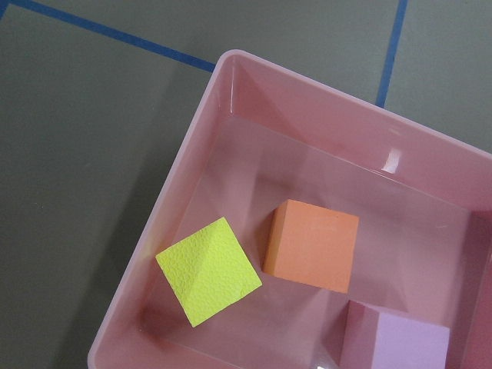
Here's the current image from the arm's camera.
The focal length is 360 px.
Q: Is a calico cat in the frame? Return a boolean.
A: False
Q: Point to a yellow block, then give the depth in mm. Answer 'missing' if you can't see it.
A: (x=208, y=270), 274 mm
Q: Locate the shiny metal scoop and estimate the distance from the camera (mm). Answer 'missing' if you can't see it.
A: missing
Q: How far does the camera sit from the orange block? Answer 'missing' if you can't see it.
A: Roughly 285 mm
